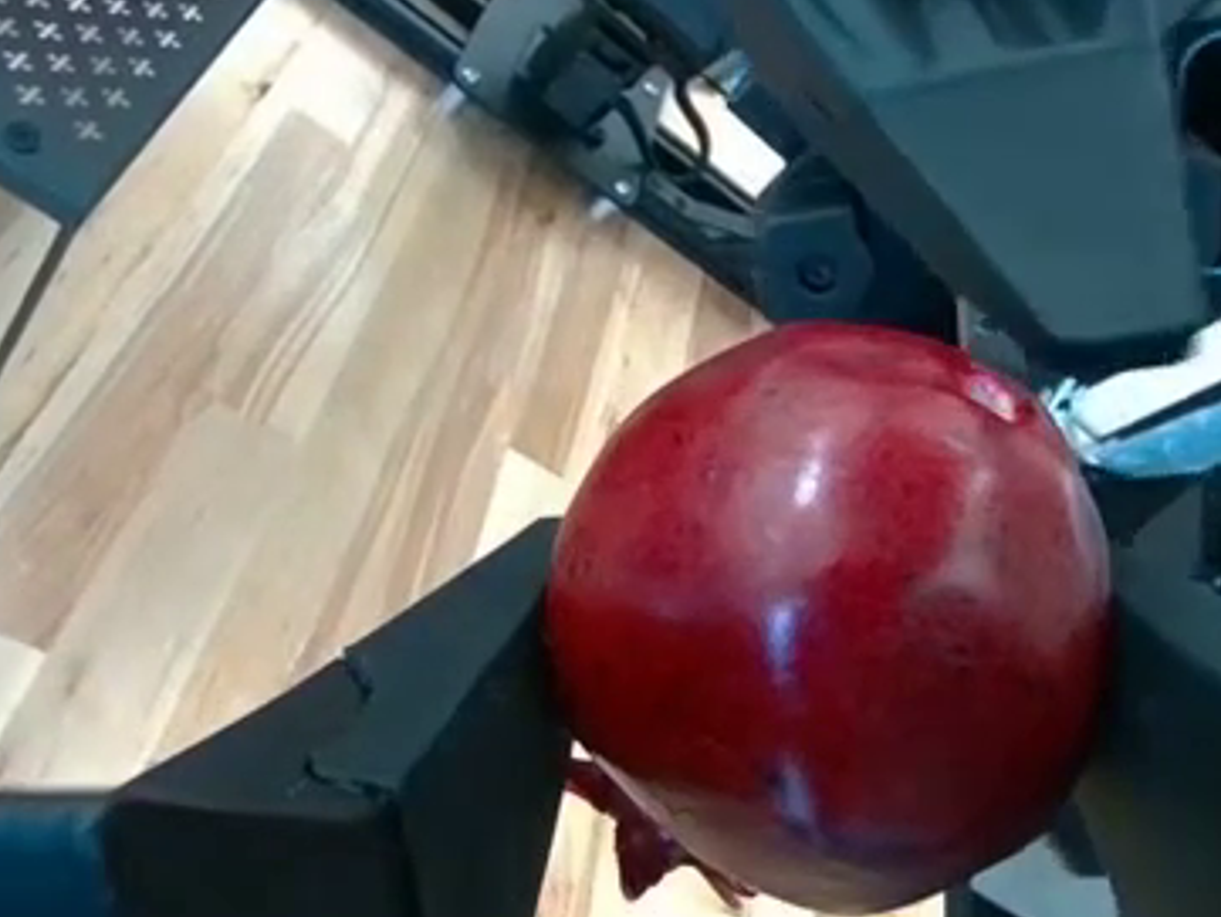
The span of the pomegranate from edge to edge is 0.045 m.
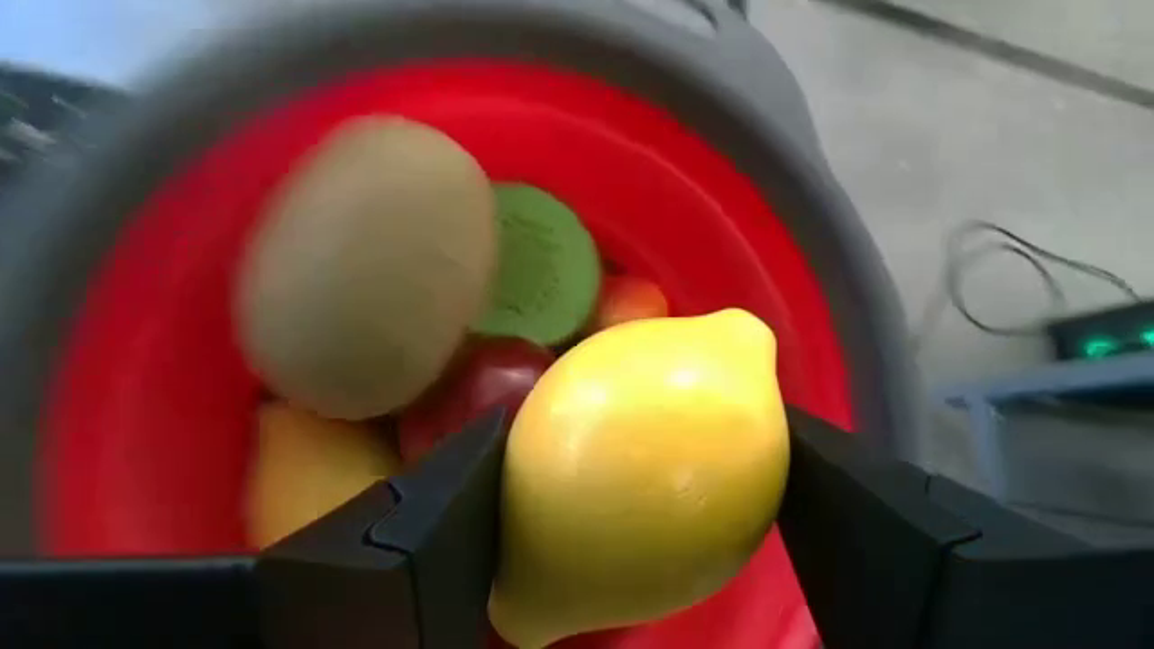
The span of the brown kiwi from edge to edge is 0.054 m.
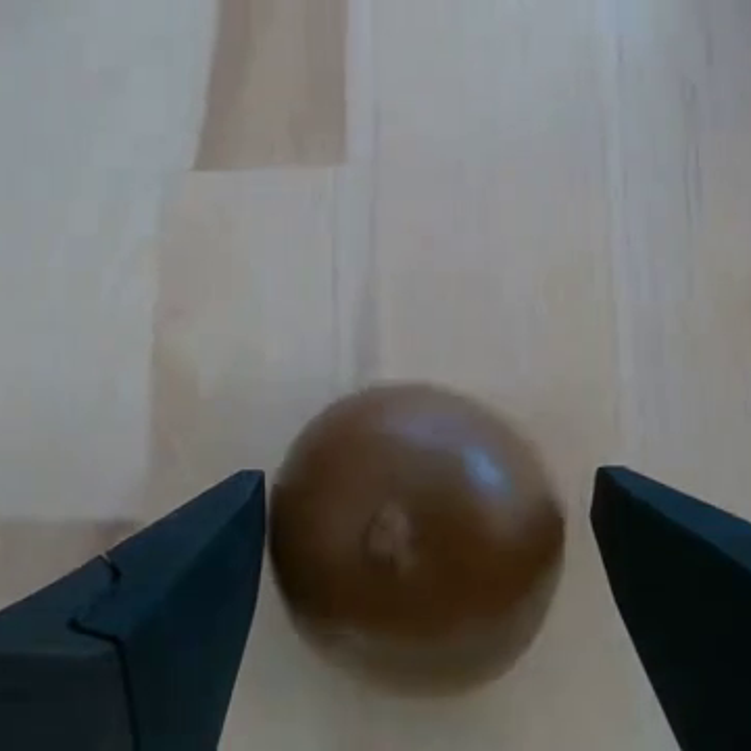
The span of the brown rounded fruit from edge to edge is 0.042 m.
